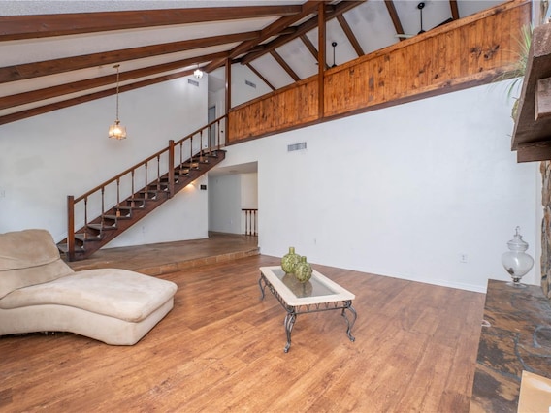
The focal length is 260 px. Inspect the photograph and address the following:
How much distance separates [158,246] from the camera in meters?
6.02

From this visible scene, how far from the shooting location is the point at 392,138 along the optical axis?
4.15 metres

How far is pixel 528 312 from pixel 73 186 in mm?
7125

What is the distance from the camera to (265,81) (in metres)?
8.49

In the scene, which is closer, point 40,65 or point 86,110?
point 40,65

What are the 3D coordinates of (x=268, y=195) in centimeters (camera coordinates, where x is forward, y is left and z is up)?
(601, 16, 26)

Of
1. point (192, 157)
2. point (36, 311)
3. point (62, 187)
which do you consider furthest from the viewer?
point (192, 157)

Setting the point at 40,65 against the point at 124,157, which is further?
the point at 124,157

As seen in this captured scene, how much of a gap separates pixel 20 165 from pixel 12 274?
3828 millimetres

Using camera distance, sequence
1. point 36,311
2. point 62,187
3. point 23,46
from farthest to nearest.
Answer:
point 62,187, point 23,46, point 36,311

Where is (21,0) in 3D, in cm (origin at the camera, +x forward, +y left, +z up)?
(200, 193, 157)

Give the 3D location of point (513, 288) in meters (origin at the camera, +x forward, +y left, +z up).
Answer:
(2.25, -2.07, -0.71)

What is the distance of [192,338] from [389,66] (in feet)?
15.2

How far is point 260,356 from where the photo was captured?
2.05m

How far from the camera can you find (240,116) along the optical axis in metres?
6.72

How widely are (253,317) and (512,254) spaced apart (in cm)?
248

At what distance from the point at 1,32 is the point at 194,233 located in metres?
5.51

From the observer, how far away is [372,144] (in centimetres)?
435

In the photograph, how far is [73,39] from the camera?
2.94 meters

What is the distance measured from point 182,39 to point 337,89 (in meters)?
2.77

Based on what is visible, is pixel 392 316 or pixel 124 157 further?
pixel 124 157

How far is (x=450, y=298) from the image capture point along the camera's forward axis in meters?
3.24

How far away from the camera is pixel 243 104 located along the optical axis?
659cm
